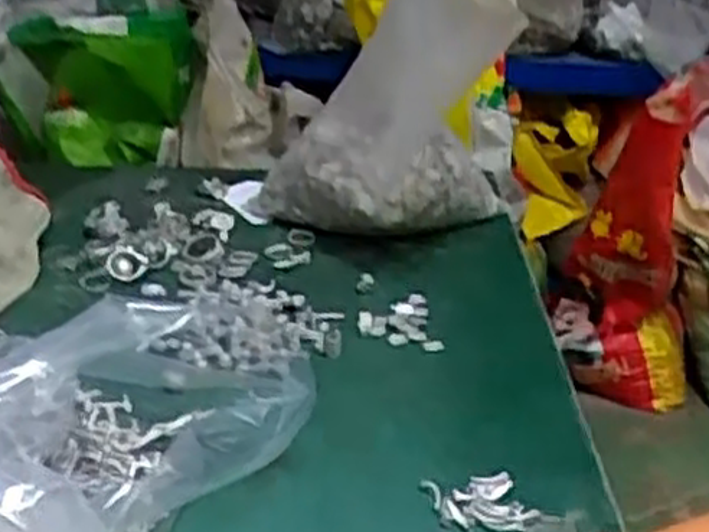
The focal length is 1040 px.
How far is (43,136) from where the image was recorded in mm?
1727

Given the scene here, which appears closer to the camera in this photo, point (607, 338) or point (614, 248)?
point (614, 248)

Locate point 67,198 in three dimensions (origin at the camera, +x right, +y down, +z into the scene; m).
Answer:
(-0.229, -0.054, 0.856)

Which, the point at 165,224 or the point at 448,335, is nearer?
the point at 448,335

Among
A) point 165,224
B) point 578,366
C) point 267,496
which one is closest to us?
point 267,496

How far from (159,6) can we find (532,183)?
742mm

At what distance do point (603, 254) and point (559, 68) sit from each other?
0.450 metres

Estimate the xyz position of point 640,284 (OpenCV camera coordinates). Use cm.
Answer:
(51.6, 3.3, 184.8)

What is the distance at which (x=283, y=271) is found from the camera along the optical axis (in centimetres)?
74.1

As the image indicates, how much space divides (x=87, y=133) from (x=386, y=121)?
101.9 cm

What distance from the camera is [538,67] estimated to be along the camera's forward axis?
196.9cm

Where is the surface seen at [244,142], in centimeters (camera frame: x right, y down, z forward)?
(-17.2, -19.5, 167.5)

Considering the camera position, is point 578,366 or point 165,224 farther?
point 578,366

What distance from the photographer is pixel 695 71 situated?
174.3 cm

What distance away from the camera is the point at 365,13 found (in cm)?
173.4

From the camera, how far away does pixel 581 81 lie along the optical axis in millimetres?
2095

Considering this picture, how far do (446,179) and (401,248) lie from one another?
61mm

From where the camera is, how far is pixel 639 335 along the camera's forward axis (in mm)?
1910

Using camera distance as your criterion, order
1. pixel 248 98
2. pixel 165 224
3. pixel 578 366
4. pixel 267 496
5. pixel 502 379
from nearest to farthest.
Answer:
pixel 267 496 < pixel 502 379 < pixel 165 224 < pixel 248 98 < pixel 578 366

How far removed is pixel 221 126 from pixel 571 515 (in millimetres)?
1222

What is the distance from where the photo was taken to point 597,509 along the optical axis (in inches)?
20.67

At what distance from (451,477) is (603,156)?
1.578 m

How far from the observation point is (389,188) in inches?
29.59
